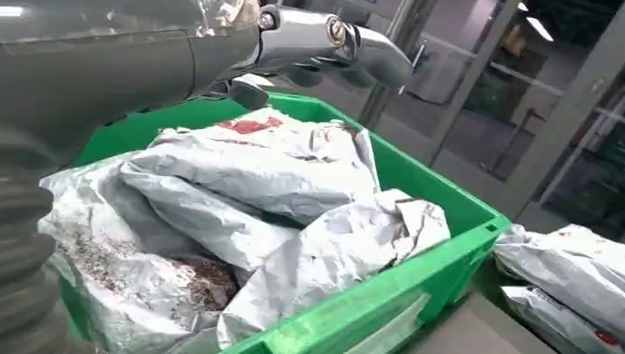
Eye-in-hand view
Please determine how far apart the spot at pixel [95, 299] and the spot at pixel [387, 246] are. Answer in mm. A rough figure will do. Number only.
150
The spot at pixel [572, 305] is less than 800 mm from camera, true?
yep
Along the viewing direction, how far away is the spot at pixel [63, 242] in mm? A rough figure will do. Number only.
203
More than 290 mm between the camera and the spot at pixel [261, 343]?
nope
What's the z-distance of the spot at pixel [558, 287] from the camera in mm? A rough figure will do. Number only.
374
Tell me the distance from the viewpoint to the spot at pixel [387, 246]. Answer in mm. A rough figure will do. Number only.
214
Distance from the spot at pixel [572, 305] to the spot at pixel [125, 325] in mm? A rough figure will do. Number only.
383
Camera distance of the spot at pixel [125, 325] in mm? A rough figure will do. Number only.
189
